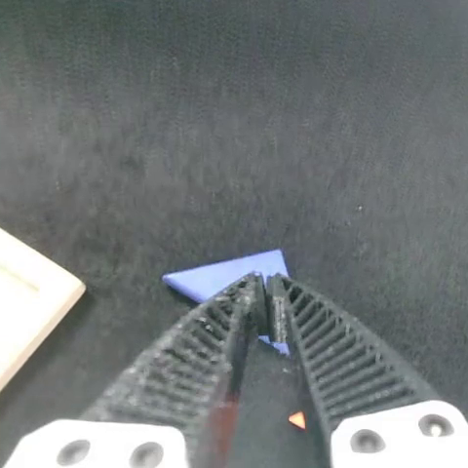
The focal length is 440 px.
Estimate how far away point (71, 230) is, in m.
0.18
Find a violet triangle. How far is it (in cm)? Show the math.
Position in the image: (219, 276)
Endpoints: (174, 290), (285, 265)
Size in the image = √((285 - 174)² + (290 - 265)²) = 114 px
True size ≈ 4.4 cm
Depth = focal length · true size / size in the image = 440 · 4.4 / 114 = 17.0 cm
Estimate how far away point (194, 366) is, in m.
0.10
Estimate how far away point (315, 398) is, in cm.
8.9
